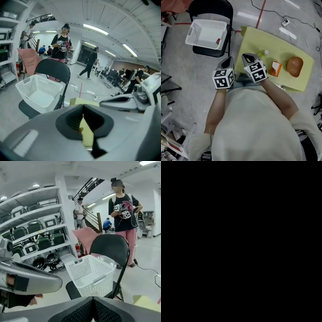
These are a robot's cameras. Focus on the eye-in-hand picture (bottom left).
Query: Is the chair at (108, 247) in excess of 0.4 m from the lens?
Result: yes
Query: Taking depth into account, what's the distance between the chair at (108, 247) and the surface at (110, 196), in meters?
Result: approx. 5.070 m
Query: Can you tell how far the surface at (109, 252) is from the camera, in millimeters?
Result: approx. 536 mm
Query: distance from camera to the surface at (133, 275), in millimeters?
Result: approx. 944 mm
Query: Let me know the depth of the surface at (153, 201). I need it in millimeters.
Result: approx. 2349 mm
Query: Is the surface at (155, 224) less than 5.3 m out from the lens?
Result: yes
